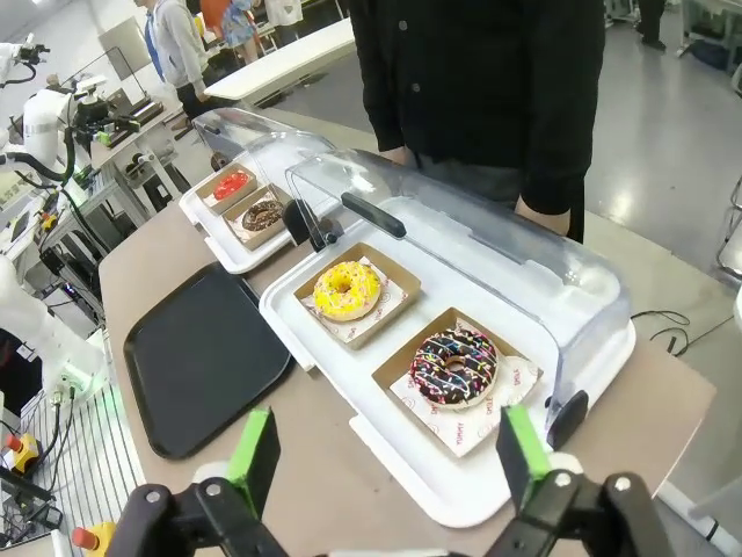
Which direction in the image, down or up, should the black tray @ (204, 354) be moved toward the white display tray @ (459, 492)?
Options: up | down
=> down
If someone slid the yellow donut over to the white display tray @ (459, 492), would it travel up or down in the frame?
Options: up | down
=> down
Is the yellow donut too wide to fit in a gripper that opens to 20 cm?
Options: No | Yes
=> No
Depth from the camera, the black tray @ (204, 354) as reference: is the white display tray @ (459, 492) closer or farther?
Options: farther | closer
=> closer
